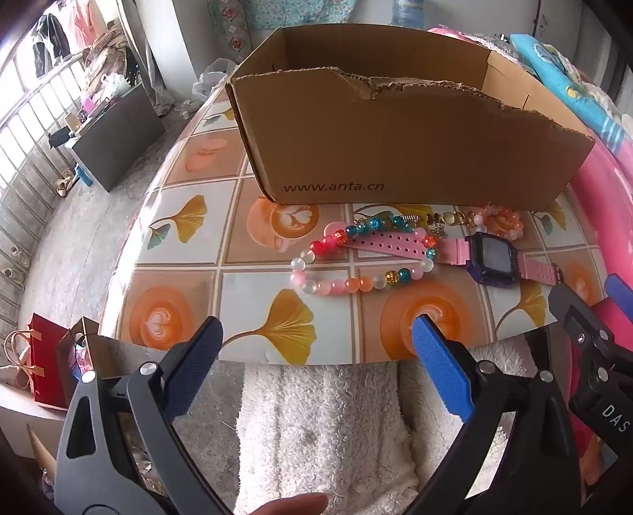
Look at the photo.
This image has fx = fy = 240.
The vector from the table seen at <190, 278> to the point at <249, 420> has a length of 12.8 cm.
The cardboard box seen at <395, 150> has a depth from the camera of 14.6 cm.
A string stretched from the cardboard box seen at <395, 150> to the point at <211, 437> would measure 74.8 cm.
